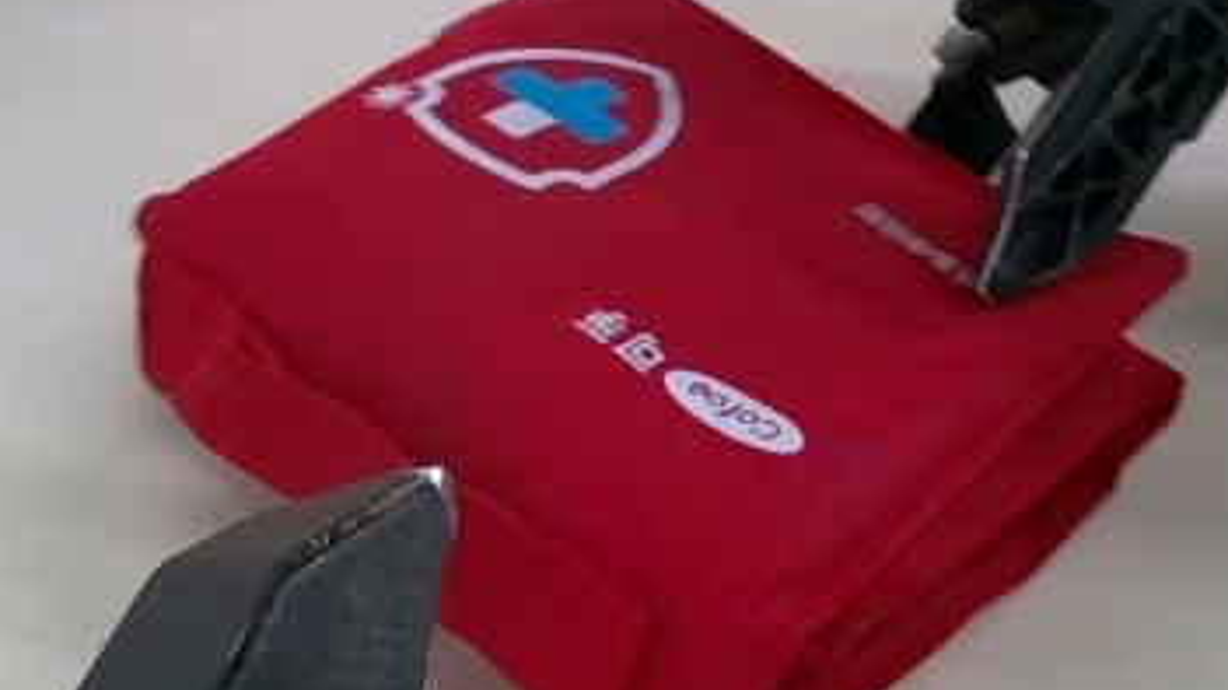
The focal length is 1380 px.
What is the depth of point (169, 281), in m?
0.275
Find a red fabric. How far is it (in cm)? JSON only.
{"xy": [718, 544], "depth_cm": 22.5}
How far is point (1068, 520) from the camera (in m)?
0.289
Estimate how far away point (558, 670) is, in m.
0.231
